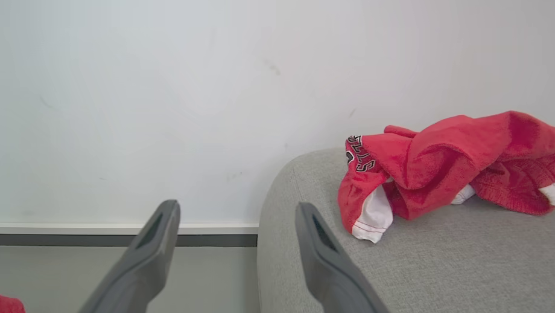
How far off is the spot at pixel x=308, y=100 from whoever took this picture? No need to be exact. Spell it out. fifty-eight centimetres
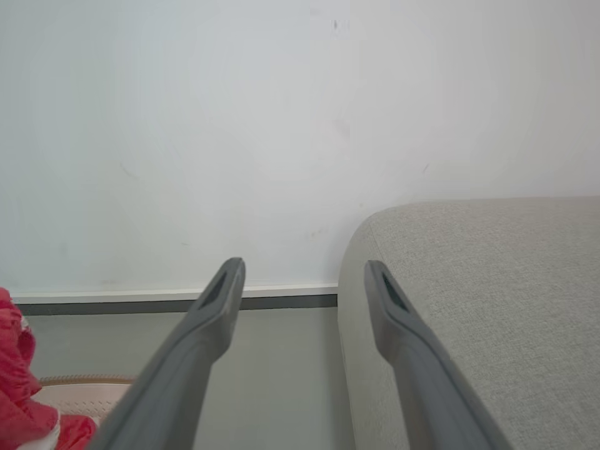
How far off is the spot at pixel x=574, y=75 from whoever took this picture? No need to be exact. Spell it out. fifty-two centimetres
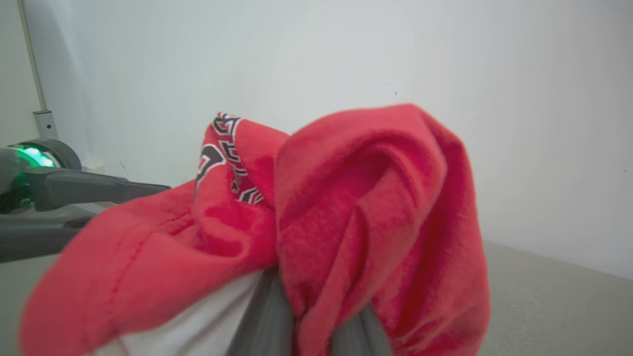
How far off is the spot at pixel x=187, y=122 from whoever took this picture? No need to be exact. Spell it out. seventy-five centimetres
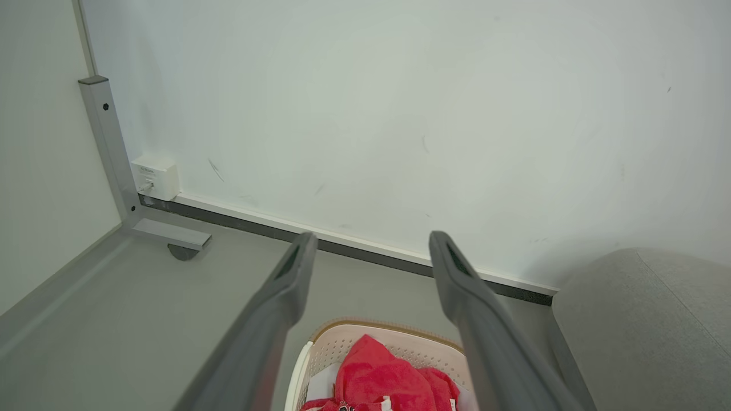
How far off is the spot at pixel x=649, y=224 from whoever took this picture? No need to be exact. Spell it out. sixty-five centimetres
